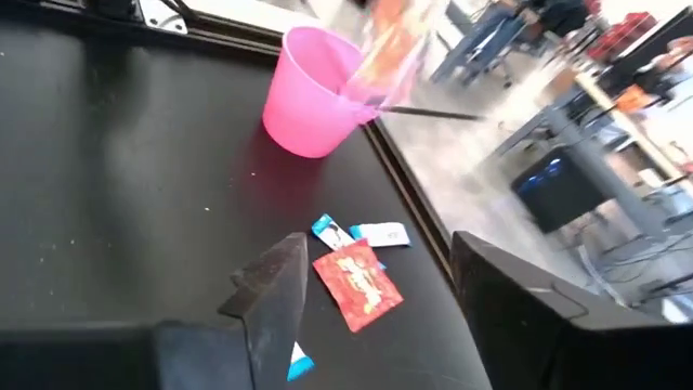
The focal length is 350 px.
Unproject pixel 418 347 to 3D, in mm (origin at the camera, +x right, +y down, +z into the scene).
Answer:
(81, 172, 389)

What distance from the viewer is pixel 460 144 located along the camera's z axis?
2.786 metres

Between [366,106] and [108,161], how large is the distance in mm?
269

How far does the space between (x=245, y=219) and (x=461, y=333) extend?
0.977ft

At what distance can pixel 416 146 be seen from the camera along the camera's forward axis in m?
2.396

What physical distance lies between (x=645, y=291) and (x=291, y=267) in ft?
11.873

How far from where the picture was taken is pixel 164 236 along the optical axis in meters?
0.318

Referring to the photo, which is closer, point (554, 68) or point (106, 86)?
point (106, 86)

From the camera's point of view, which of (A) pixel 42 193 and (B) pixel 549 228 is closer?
(A) pixel 42 193

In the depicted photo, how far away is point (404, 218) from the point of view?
1.679 feet

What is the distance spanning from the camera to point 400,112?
2583 mm

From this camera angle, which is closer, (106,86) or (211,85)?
(106,86)

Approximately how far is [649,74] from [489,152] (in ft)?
3.954

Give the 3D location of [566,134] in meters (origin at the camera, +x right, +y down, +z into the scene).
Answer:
(1.748, -0.457, 2.756)

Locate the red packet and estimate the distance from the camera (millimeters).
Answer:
[357,284], 384 millimeters

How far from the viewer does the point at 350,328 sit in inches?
14.11

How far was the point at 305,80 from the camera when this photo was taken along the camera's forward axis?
0.386 metres

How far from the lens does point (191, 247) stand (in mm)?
325
